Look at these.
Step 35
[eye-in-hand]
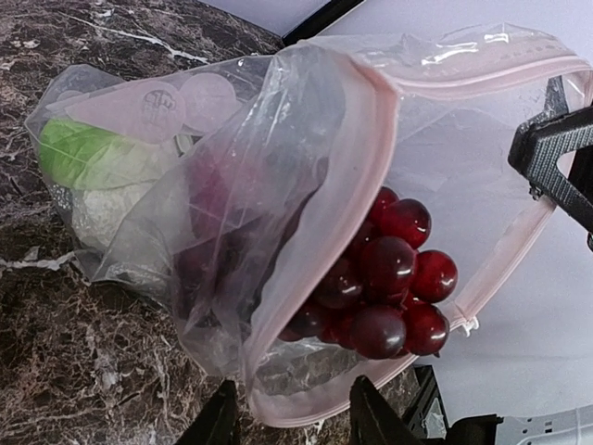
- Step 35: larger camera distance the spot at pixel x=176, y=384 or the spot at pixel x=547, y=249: the spot at pixel x=547, y=249
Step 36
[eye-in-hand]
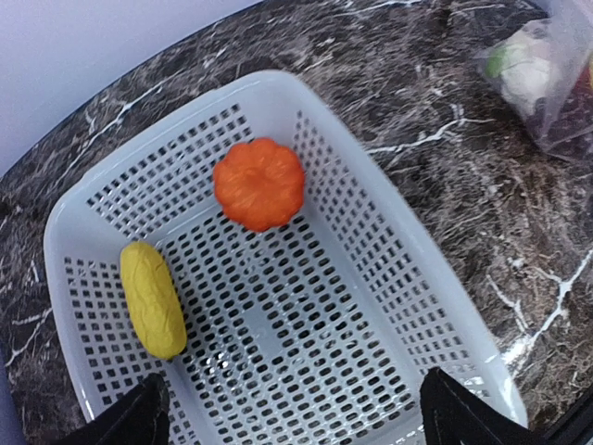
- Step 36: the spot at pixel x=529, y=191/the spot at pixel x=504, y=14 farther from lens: the spot at pixel x=504, y=14
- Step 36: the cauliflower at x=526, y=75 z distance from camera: 0.246 m
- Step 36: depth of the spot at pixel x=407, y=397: 0.235 m
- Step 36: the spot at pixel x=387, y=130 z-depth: 0.326 m
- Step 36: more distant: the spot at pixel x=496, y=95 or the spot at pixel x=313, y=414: the spot at pixel x=496, y=95
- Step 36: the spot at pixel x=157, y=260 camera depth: 0.278 m
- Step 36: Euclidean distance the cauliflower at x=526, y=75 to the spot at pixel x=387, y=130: 0.174 m
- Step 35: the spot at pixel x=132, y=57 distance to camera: 0.274 m
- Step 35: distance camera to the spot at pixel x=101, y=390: 0.162 m
